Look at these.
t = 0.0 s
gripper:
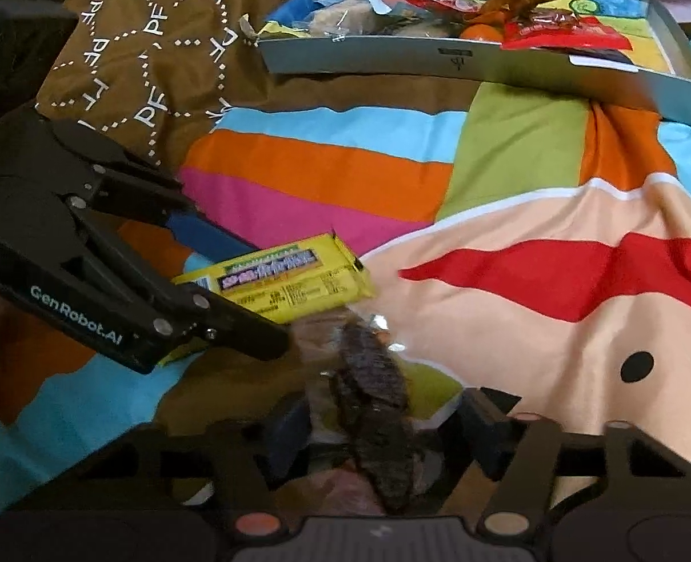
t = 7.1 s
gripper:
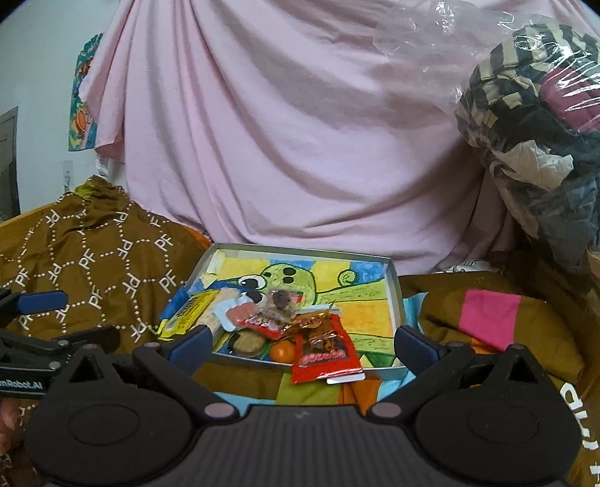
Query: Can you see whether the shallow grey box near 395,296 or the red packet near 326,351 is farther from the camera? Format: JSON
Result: {"result": "shallow grey box"}
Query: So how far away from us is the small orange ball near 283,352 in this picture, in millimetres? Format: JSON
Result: {"result_mm": 343}
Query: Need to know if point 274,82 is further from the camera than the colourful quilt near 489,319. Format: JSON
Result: {"result": true}
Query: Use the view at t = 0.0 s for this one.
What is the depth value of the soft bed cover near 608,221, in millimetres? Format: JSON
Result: {"result_mm": 195}
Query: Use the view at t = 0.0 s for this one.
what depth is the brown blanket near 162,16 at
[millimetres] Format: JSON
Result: {"result_mm": 325}
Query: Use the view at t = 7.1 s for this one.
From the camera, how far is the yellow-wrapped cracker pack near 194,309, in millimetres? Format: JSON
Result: {"result_mm": 376}
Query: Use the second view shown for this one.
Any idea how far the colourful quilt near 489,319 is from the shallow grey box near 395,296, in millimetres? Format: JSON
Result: {"result_mm": 167}
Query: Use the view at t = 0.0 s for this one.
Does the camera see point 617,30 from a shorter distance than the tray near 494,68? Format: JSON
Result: {"result": false}
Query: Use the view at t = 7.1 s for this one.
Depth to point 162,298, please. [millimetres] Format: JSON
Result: {"result_mm": 399}
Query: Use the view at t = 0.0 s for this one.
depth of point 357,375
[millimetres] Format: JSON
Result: {"result_mm": 145}
